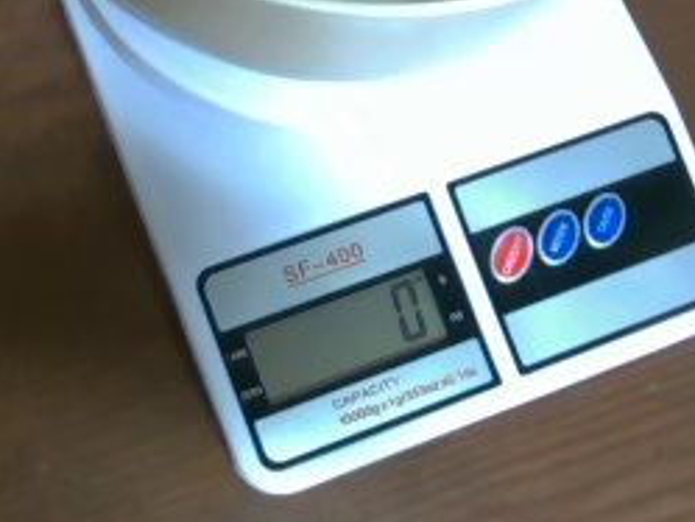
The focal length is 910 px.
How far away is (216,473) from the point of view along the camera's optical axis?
240mm

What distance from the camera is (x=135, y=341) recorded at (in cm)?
24.6

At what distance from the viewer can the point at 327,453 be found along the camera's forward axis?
0.232 metres

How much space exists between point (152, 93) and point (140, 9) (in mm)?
46

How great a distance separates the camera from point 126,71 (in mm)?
247

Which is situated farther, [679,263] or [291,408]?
[679,263]

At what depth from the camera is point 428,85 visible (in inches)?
10.19

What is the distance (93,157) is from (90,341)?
0.181 ft

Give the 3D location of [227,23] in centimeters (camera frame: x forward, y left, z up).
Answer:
(18.6, 2.5, 4.8)

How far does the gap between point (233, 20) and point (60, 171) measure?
0.098m

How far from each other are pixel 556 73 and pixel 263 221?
94 mm

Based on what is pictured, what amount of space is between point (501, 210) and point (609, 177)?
33mm

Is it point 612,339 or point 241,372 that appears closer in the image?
point 241,372

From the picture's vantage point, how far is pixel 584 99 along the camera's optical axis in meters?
0.268

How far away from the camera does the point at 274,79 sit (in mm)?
233

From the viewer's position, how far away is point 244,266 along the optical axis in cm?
23.8

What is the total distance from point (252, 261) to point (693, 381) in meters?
0.132

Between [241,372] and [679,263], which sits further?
[679,263]

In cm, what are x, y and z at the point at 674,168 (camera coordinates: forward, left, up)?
(26.9, -9.0, 2.5)

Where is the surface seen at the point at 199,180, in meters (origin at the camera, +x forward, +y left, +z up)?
(0.241, 0.040, 0.021)

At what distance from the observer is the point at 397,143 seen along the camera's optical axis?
254 mm
